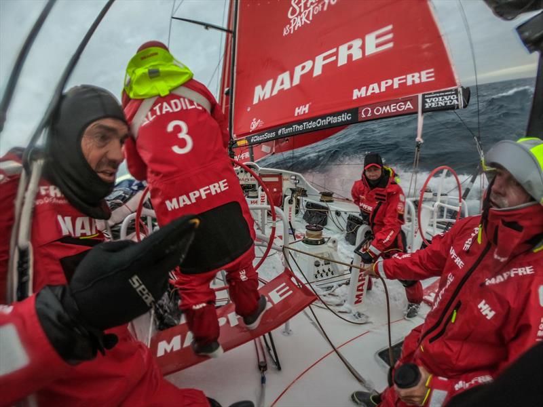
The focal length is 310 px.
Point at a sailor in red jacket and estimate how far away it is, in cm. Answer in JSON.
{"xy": [193, 185], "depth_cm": 144.0}
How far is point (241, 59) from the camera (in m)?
3.243
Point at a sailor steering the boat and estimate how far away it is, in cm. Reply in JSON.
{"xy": [385, 219], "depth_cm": 286.5}
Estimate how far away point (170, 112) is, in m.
1.454
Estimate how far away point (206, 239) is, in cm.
146.6
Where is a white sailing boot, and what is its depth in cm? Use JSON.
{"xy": [256, 315], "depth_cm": 184.3}
